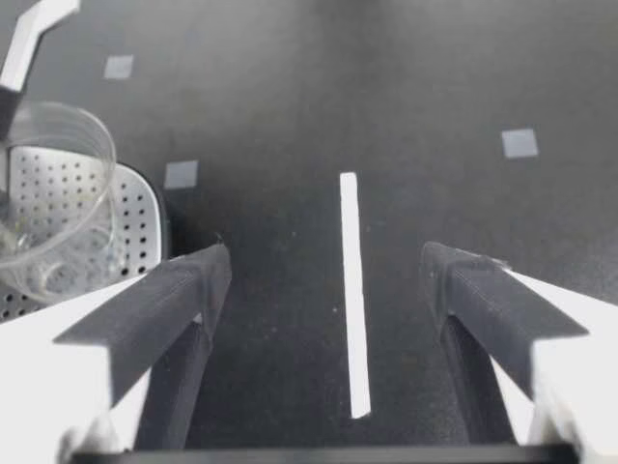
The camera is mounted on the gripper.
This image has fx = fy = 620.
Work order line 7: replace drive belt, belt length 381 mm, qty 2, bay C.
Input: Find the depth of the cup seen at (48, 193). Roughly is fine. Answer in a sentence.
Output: The camera sees the cup seen at (48, 193) at a depth of 35 cm.
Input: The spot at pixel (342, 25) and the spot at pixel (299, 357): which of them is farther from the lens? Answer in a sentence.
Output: Checking the spot at pixel (342, 25) against the spot at pixel (299, 357), the farther from the camera turns out to be the spot at pixel (342, 25).
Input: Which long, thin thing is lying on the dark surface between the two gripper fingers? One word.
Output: Strip
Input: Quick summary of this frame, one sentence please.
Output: A wrist-camera view of two dark-and-white gripper fingers over a dark surface with a thin white strip in the middle, a few small grey squares, and a clear container by a perforated light-coloured object on the left.
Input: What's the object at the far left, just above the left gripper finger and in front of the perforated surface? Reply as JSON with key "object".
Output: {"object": "clear transparent cup"}
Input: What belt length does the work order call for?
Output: The work order calls for a belt length of 381 mm.
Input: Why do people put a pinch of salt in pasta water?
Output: Salting the water seasons the pasta as it cooks.
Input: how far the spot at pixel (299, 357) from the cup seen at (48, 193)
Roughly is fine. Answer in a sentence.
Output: The direct distance between the spot at pixel (299, 357) and the cup seen at (48, 193) works out to 17 cm.
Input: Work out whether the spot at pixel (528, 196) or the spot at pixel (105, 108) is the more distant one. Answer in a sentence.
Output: Given the spot at pixel (528, 196) and the spot at pixel (105, 108), the farther one from the lens is the spot at pixel (105, 108).
